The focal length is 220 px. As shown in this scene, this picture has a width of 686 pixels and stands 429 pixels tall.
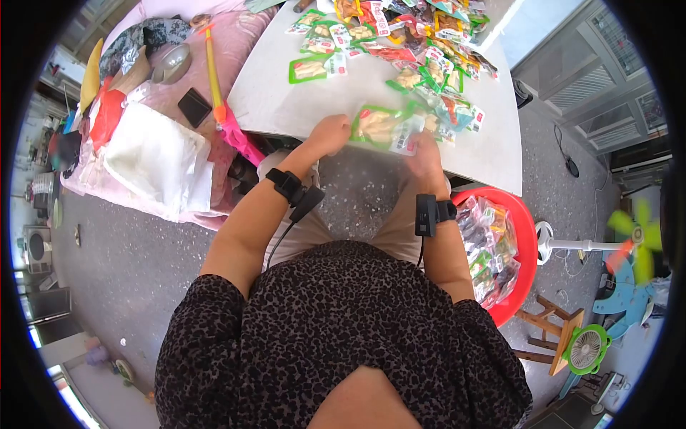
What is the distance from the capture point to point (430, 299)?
221 millimetres

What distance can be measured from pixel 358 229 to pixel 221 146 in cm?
60.5

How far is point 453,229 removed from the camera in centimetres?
35.1

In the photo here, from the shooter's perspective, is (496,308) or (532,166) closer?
(496,308)

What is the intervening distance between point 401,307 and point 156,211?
0.586 meters

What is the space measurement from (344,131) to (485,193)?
0.749m

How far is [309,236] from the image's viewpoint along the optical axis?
1.564 ft

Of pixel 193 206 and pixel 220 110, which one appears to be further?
pixel 193 206

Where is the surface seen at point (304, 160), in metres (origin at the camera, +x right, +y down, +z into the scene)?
(-0.062, -0.087, 0.339)

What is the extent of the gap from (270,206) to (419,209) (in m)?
0.235

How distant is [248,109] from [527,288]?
1.297 m

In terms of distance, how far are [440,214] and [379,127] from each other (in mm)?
197

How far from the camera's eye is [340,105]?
0.436 meters

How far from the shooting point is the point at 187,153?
404 mm

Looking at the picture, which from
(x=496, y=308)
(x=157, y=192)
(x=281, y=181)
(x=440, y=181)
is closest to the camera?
(x=281, y=181)

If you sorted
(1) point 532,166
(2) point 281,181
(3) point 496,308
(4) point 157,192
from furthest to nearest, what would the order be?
(1) point 532,166
(3) point 496,308
(4) point 157,192
(2) point 281,181

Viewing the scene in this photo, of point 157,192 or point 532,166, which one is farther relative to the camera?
point 532,166

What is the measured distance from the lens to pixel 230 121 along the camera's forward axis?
0.436 m

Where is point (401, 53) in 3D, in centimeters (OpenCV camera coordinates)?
(14.6, -40.8, 42.6)

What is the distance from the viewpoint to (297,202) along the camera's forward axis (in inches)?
13.96

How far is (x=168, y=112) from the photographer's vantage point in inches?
19.40

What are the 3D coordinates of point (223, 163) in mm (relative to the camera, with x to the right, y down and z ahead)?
(-359, -154, 570)

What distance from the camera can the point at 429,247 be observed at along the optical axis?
14.41 inches
